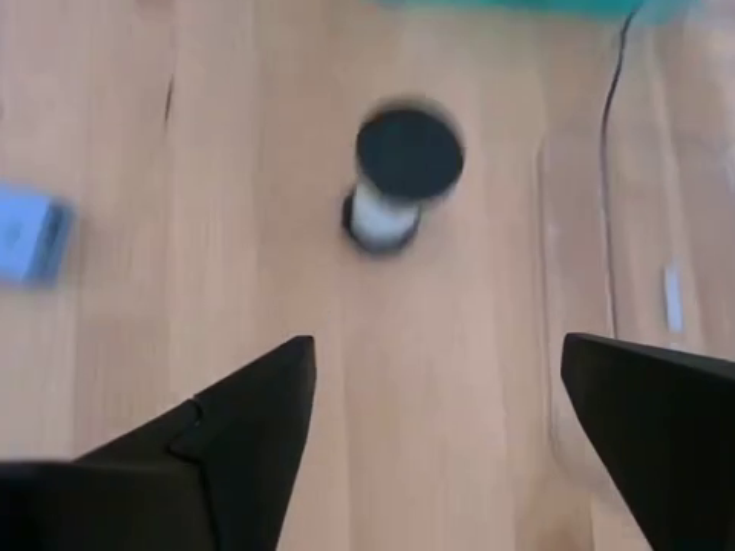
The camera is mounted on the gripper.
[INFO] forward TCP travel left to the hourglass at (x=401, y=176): 11.3 centimeters.
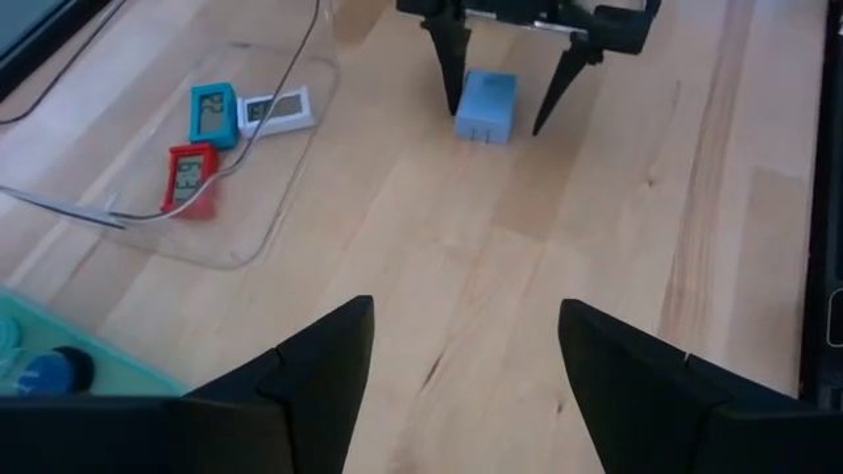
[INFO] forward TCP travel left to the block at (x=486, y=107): 28.2 centimeters.
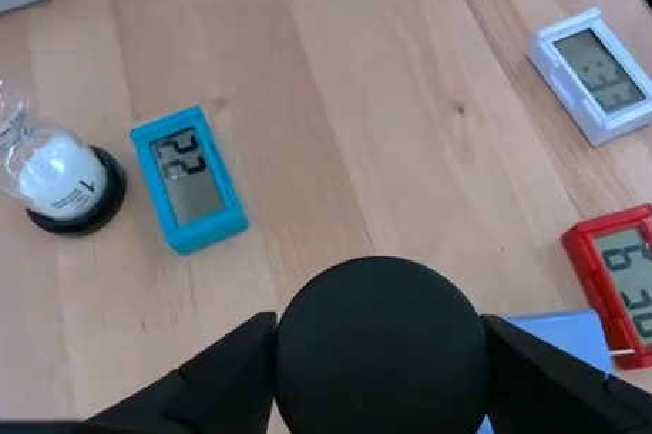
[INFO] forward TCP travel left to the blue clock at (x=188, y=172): 11.2 centimeters.
